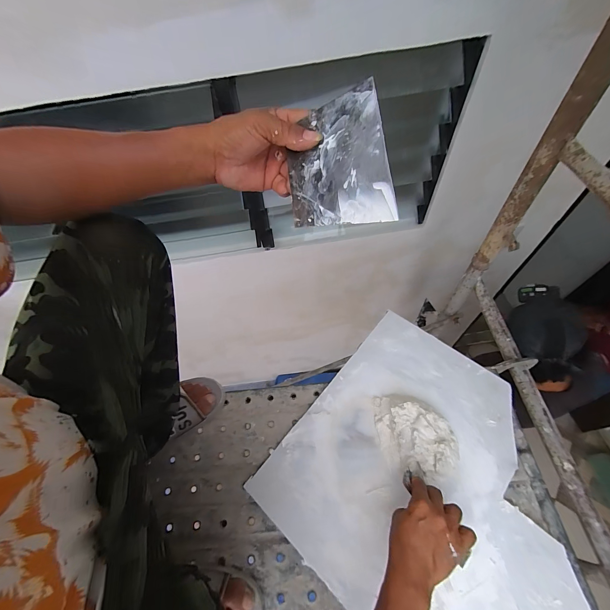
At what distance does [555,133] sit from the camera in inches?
17.55

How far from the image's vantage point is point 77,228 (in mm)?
341

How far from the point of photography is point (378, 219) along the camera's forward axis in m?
0.262

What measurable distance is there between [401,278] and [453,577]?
1.114 metres

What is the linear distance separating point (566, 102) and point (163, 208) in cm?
105.1

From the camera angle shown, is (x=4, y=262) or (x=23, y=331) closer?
(x=4, y=262)

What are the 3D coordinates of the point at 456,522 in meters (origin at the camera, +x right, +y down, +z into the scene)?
(0.218, 0.313, 0.414)

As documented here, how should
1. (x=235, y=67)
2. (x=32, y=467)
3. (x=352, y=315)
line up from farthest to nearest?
(x=352, y=315) → (x=235, y=67) → (x=32, y=467)

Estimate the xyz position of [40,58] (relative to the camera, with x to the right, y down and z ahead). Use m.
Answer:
(-0.514, -0.479, 0.558)

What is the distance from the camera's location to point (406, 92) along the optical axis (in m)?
0.731

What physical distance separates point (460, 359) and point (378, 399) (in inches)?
8.12

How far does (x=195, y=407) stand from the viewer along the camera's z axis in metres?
0.594

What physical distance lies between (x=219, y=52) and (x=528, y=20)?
71.6 cm

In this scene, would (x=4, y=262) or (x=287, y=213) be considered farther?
(x=287, y=213)

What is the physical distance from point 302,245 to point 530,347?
82.0 centimetres

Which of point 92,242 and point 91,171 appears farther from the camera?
point 92,242

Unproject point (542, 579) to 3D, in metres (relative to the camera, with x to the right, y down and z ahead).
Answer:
(0.363, 0.418, 0.438)

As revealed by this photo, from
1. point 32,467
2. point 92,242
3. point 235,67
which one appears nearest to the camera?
point 32,467

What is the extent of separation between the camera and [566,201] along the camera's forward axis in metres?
1.154

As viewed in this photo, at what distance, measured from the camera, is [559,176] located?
1.041 meters

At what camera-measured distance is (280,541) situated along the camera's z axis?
50.1 centimetres

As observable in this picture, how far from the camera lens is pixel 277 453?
559 millimetres

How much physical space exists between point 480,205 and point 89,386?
136.7 cm
